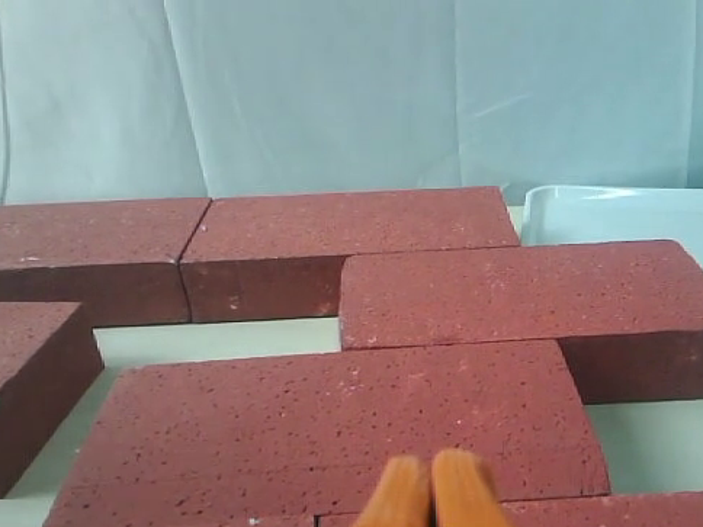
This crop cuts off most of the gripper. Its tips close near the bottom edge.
Input: How far to go forward till I'm level with the dark-red speckled rectangular brick seen at 38,359? In mm, please.
Output: 272
Input: Is the dark-red speckled rectangular brick seen at 38,359 located at the right of the gripper, in this picture? (Y/N)
Output: N.
